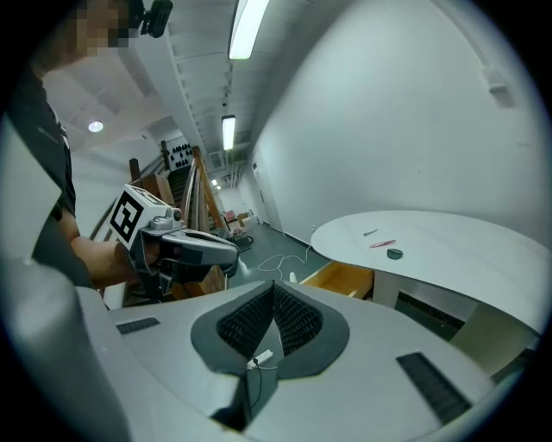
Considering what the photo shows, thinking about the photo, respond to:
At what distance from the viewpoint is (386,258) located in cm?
34.8

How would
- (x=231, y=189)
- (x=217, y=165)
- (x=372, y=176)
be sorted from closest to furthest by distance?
(x=372, y=176)
(x=217, y=165)
(x=231, y=189)

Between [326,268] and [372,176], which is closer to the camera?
[326,268]

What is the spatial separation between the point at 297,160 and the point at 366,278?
1.455m

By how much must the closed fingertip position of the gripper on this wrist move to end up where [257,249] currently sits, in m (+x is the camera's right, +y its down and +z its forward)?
(-0.358, 0.580, 2.493)

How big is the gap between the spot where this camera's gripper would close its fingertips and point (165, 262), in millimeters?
164

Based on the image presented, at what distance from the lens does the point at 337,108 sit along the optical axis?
76.1cm

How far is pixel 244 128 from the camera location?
246.7 centimetres

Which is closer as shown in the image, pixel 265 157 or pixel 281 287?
pixel 281 287

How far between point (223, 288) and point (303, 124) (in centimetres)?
202.7

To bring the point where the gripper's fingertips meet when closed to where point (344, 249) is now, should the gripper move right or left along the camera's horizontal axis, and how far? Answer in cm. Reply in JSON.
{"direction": "right", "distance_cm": 29.2}

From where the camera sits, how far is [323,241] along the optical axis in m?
0.616

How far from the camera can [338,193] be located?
1122 millimetres

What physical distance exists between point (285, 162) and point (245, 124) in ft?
4.823

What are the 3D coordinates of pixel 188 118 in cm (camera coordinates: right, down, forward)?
(-117.8, -135.7, 131.9)

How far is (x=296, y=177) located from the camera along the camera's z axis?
1698 mm

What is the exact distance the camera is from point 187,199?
96.3 cm

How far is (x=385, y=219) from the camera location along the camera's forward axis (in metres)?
0.586

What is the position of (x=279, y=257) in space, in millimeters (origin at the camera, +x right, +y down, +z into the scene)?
(59, 637, 2085)

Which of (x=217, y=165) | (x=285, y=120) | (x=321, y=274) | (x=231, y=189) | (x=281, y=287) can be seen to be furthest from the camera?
(x=231, y=189)

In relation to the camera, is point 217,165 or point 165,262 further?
point 217,165

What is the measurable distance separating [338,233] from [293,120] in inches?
53.40

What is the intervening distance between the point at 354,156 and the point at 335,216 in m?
0.618

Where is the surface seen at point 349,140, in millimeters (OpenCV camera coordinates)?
(549, -580, 806)

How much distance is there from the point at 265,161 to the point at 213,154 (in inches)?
59.67

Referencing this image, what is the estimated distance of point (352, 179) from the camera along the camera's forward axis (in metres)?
0.927

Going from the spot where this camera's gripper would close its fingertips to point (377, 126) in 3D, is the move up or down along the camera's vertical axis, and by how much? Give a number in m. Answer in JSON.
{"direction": "up", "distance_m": 0.618}
